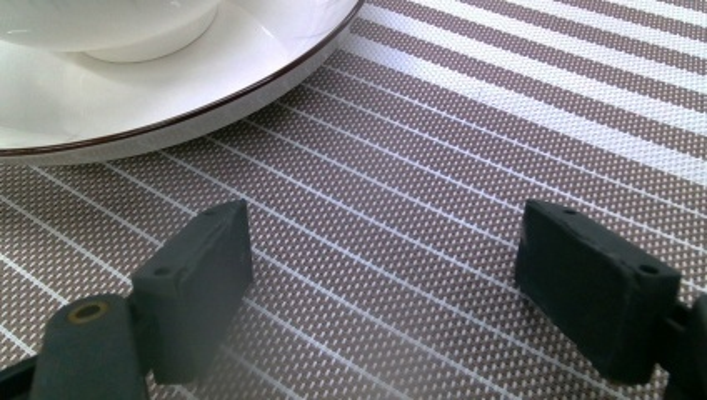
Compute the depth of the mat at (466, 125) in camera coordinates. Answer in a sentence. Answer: The scene depth at the mat at (466, 125) is 13.0 centimetres.
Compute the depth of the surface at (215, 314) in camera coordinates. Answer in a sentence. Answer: Seen from the camera, the surface at (215, 314) lies at a depth of 7.0 centimetres.
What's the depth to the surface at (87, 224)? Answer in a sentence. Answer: The camera's distance to the surface at (87, 224) comes out to 11.1 centimetres.
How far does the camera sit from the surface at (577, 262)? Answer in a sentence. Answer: The z-distance from the camera to the surface at (577, 262) is 7.0 centimetres.
